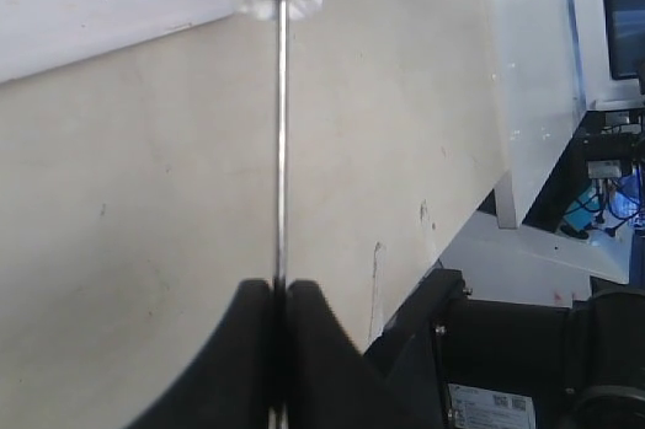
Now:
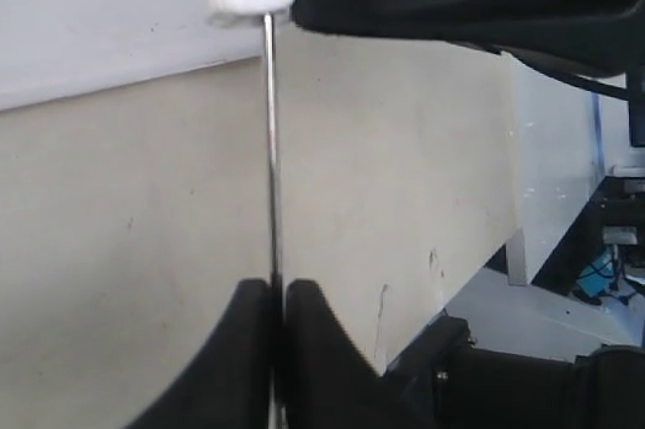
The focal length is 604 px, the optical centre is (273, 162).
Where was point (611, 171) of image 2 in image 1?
[592, 105]
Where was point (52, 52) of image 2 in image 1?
out of view
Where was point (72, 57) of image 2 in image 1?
[17, 33]
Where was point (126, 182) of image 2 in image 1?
[93, 167]
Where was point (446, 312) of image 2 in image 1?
[440, 264]
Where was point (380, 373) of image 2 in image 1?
[379, 334]
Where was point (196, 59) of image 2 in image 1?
[159, 25]
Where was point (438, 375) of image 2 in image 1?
[436, 330]
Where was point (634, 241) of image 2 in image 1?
[618, 174]
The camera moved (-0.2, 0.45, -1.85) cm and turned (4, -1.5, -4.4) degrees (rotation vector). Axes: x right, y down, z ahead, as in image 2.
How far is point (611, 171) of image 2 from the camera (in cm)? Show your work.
Match in image 1: (592, 105)
Lens distortion: small
Corrected for the turn = (592, 105) rotated by (-4, 1.5, 4.4) degrees = (613, 172)
Shift in x = 613 - 611 = 2 px, too small to triangulate
Estimated depth ≈ 151.6 cm
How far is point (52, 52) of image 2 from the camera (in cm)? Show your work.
Match in image 1: out of view, so can't triangulate
Estimated depth ≈ 22.1 cm
